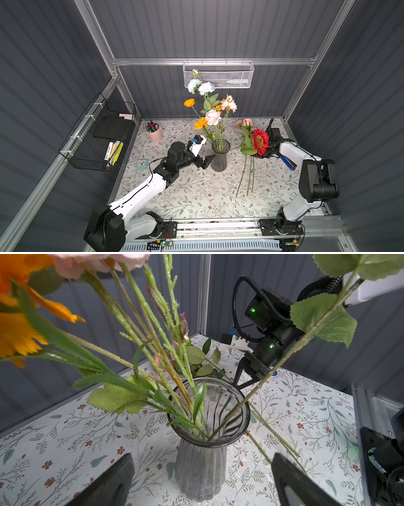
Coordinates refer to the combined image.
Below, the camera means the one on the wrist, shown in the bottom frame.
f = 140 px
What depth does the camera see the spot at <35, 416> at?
380 mm or so.
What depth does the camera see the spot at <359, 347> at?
487 mm or so.
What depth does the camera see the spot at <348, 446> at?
368 mm or so.
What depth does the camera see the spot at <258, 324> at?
299 mm or so.
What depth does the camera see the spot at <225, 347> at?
376 mm or so.
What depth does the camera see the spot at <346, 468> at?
329 mm or so.
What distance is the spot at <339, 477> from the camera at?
Approximately 314 mm.
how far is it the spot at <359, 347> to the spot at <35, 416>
It's about 1019 mm.
